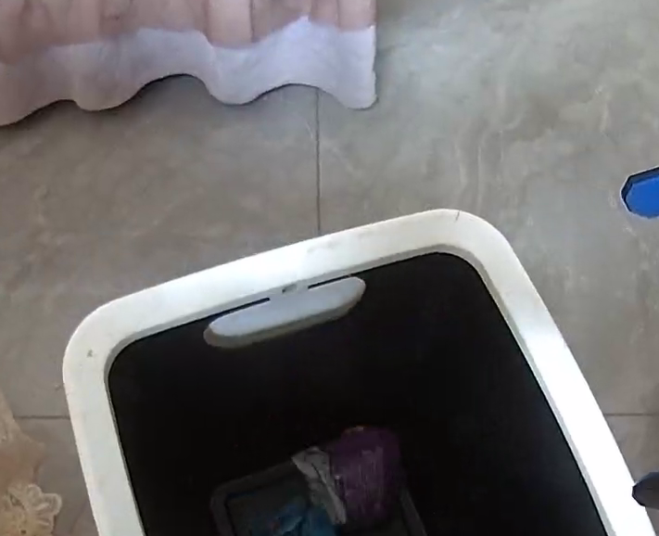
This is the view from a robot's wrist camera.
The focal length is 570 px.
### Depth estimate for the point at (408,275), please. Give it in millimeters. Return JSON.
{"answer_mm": 271}

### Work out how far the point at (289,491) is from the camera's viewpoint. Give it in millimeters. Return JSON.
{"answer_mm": 422}

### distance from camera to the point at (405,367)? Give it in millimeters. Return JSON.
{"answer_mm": 359}

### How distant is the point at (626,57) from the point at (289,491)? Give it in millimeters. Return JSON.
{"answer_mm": 936}

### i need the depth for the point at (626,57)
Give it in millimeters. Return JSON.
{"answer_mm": 894}

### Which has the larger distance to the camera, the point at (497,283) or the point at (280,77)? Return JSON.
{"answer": "point at (280,77)"}

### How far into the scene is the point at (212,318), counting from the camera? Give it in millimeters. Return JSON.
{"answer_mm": 241}

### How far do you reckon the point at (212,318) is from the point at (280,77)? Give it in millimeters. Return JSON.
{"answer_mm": 509}

